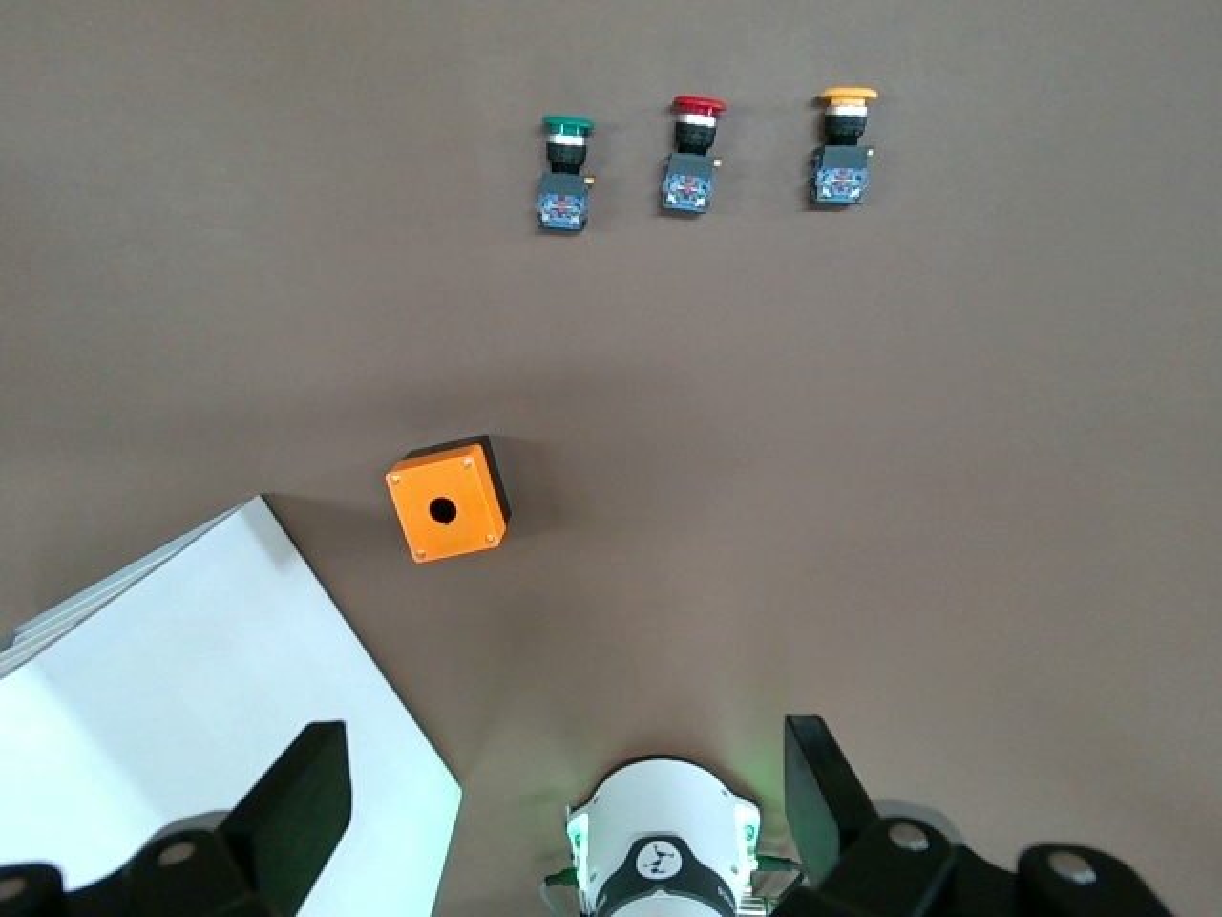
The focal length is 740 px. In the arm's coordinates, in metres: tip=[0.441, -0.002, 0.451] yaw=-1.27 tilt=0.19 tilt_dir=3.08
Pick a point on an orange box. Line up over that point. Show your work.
Orange box: pixel (447, 491)
Where the gripper would land: (632, 374)
Gap right in the picture ≈ -0.141 m
Gap up in the picture ≈ -0.080 m
Picture right, in the arm's axes = (cos(yaw), sin(yaw)) = (cos(-1.27), sin(-1.27)) = (0.296, -0.955)
Picture up, in the arm's axes = (-sin(yaw), cos(yaw)) = (0.955, 0.296)
Move = gap right * picture right + gap up * picture up = -0.141 * (0.296, -0.955) + (-0.080) * (0.955, 0.296) = (-0.118, 0.111) m
New position = tip + move = (0.441, -0.002) + (-0.118, 0.111) = (0.323, 0.109) m
Distance to move = sqrt((-0.118)^2 + 0.111^2) = 0.162 m
Lined up to begin with (within 0.02 m)? 0.162 >= 0.02, so no
